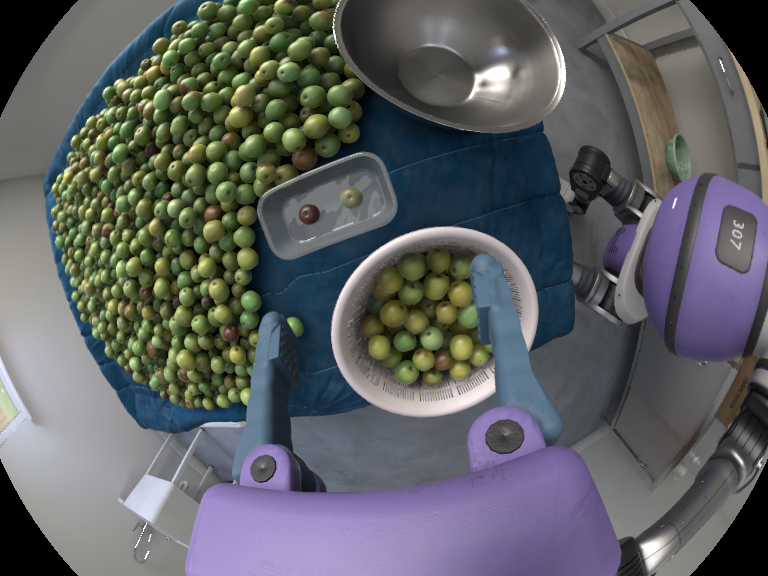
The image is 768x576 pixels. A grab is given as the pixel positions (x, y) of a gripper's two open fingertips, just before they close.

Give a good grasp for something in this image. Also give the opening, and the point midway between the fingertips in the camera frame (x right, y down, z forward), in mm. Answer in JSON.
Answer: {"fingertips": [[310, 197], [315, 231]], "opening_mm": 48, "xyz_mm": [-96, -100, 324]}

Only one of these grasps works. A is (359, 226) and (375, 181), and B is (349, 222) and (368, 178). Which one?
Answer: B

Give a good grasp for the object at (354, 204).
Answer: [[348, 215], [357, 180]]

